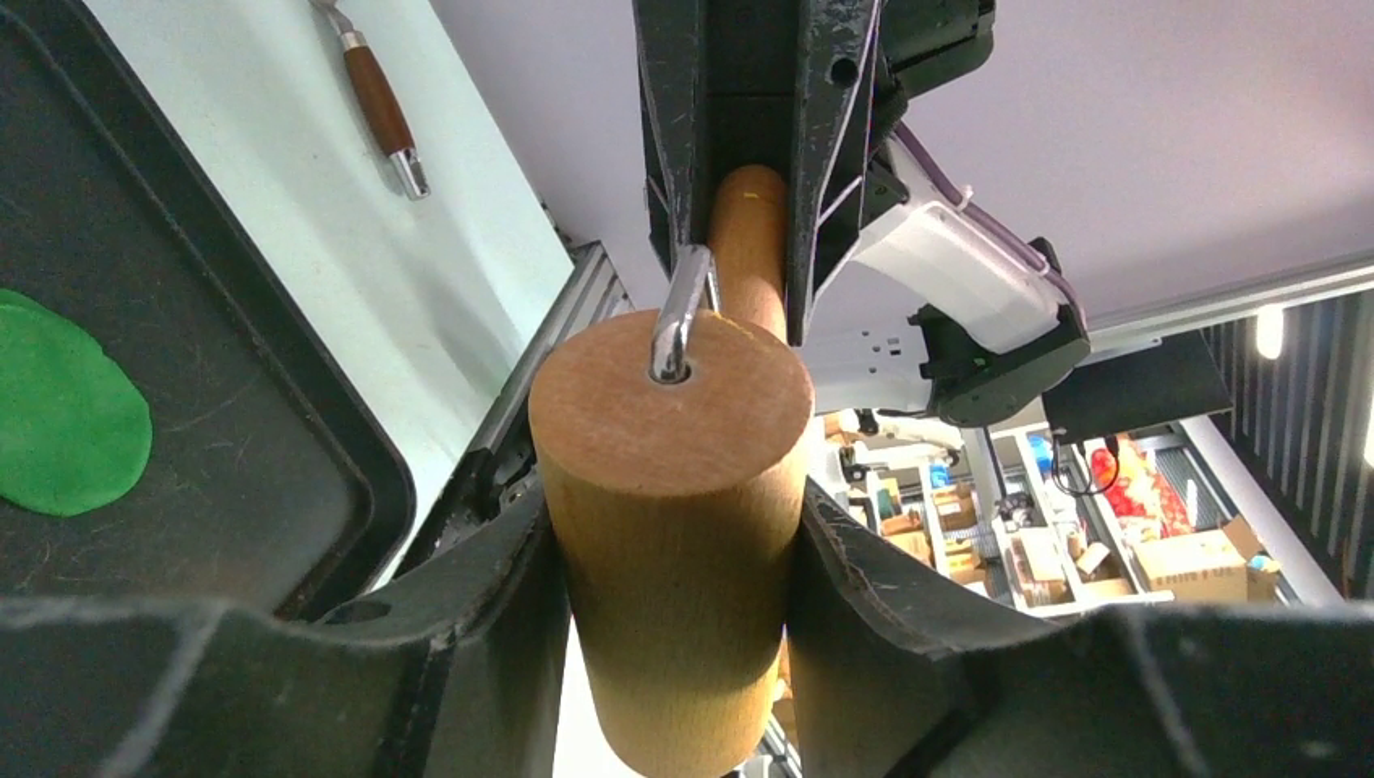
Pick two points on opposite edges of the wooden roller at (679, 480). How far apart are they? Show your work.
True size ≈ 3.4 cm
Edges: (549, 500), (803, 461)
Apparent size = √((803 − 549)² + (500 − 461)²) = 257 px
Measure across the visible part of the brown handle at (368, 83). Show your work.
True size ≈ 8.0 cm
Edges: (352, 47), (400, 150)
Apparent size = √((400 − 352)² + (150 − 47)²) = 114 px
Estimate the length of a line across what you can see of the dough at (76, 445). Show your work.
True size ≈ 8.3 cm
Edges: (76, 324), (76, 514)
Apparent size = 514 − 324 = 190 px
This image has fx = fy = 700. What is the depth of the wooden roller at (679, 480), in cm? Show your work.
Distance from the camera = focal length × true size / apparent size = 700 × 3.4 / 257 = 9.3 cm
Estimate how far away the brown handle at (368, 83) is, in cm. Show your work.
Distance from the camera = focal length × true size / apparent size = 700 × 8.0 / 114 = 49.1 cm
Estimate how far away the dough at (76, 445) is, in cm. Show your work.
Distance from the camera = focal length × true size / apparent size = 700 × 8.3 / 190 = 30.6 cm
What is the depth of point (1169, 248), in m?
0.802
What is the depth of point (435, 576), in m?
0.085
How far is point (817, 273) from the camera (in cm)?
22.9
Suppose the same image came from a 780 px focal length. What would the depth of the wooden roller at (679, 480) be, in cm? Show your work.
Distance from the camera = focal length × true size / apparent size = 780 × 3.4 / 257 = 10.3 cm
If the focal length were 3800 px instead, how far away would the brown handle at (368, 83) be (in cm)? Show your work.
Distance from the camera = focal length × true size / apparent size = 3800 × 8.0 / 114 = 266.7 cm
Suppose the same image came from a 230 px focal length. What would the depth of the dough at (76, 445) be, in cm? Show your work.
Distance from the camera = focal length × true size / apparent size = 230 × 8.3 / 190 = 10.0 cm
